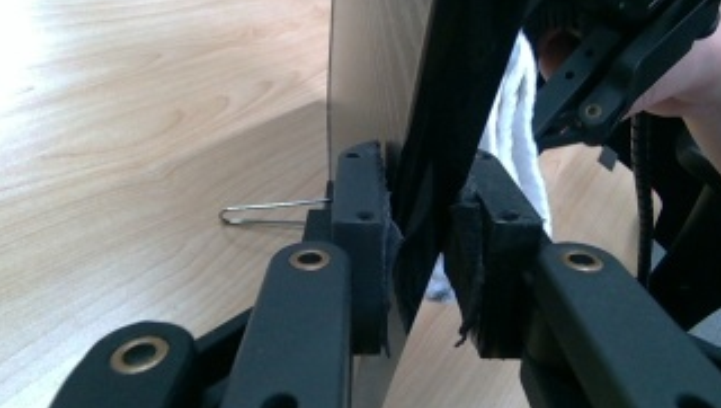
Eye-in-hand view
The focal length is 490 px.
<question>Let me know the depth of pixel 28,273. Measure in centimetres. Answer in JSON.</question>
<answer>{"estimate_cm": 25.3}</answer>
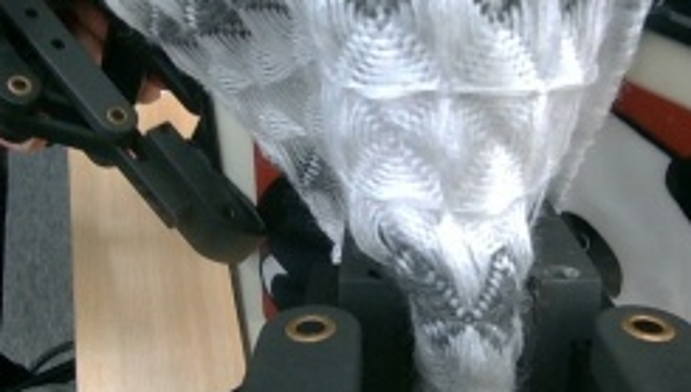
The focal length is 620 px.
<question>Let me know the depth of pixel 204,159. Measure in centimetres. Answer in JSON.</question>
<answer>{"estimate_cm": 16.3}</answer>
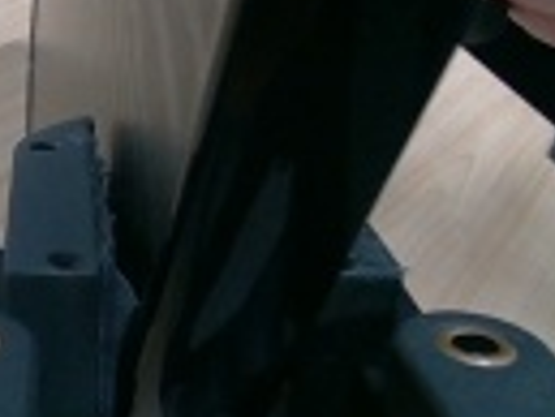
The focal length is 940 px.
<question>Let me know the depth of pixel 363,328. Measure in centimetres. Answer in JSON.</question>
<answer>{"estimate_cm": 8.3}</answer>
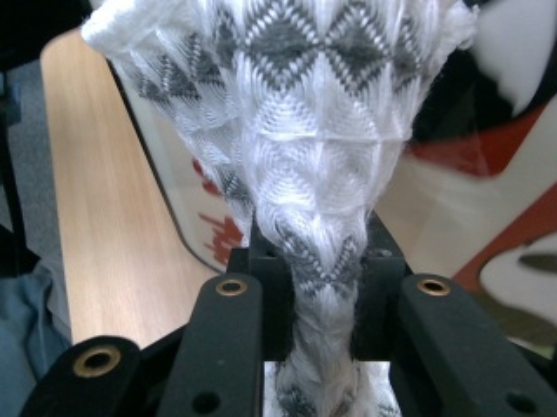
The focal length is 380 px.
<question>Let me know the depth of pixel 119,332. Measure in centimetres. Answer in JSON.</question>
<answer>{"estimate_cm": 26.6}</answer>
